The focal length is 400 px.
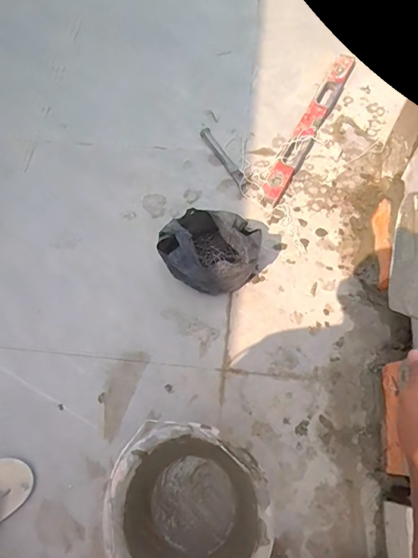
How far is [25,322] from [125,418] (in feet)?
1.048

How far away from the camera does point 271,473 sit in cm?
74.9

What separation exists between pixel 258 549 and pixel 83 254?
710 mm

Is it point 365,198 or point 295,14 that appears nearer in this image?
point 365,198

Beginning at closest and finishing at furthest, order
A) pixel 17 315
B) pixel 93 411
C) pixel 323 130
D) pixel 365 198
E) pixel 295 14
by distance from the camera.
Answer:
pixel 93 411, pixel 17 315, pixel 365 198, pixel 323 130, pixel 295 14

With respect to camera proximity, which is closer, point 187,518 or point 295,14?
point 187,518

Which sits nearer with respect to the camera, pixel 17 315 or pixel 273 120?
pixel 17 315

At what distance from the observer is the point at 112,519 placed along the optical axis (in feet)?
1.985

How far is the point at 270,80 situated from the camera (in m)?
1.174

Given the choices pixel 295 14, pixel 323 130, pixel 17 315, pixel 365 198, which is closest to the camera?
pixel 17 315

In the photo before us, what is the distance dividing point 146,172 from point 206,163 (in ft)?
0.531

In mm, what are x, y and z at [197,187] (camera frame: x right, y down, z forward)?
(-30, -240, 1039)

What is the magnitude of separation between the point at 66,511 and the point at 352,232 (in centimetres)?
85.4

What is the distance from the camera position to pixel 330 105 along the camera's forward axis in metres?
1.131

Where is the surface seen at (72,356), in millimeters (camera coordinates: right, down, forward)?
(-294, 168, 856)

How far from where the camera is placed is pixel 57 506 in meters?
0.746

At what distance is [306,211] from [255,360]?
0.403 metres

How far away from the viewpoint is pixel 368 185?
1016 mm

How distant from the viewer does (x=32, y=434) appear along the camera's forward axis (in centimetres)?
79.4

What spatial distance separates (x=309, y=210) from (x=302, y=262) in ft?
0.479

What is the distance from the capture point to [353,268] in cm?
92.2

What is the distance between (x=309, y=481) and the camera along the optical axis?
29.42 inches

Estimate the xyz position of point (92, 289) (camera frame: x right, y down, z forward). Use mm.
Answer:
(-271, 24, 923)
